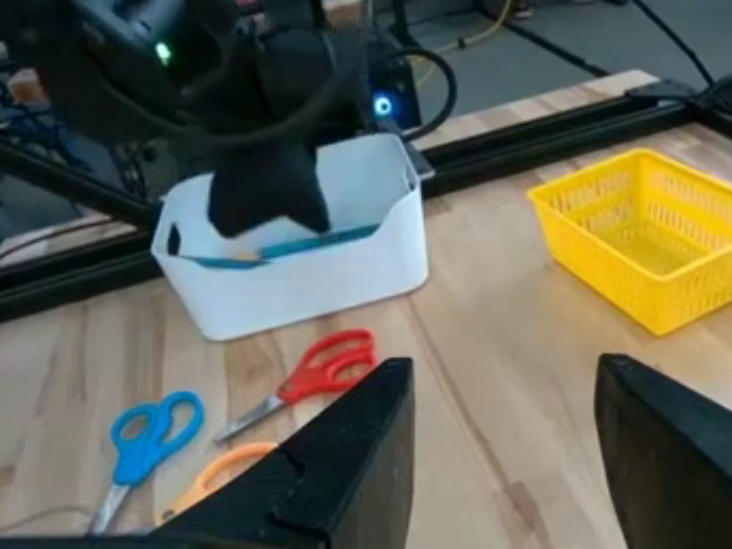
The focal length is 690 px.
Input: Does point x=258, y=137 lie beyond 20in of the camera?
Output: Nope
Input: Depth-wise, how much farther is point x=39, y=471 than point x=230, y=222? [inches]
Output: 2.4in
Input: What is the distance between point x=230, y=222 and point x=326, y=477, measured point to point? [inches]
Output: 13.4in
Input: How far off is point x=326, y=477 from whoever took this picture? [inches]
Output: 2.7in
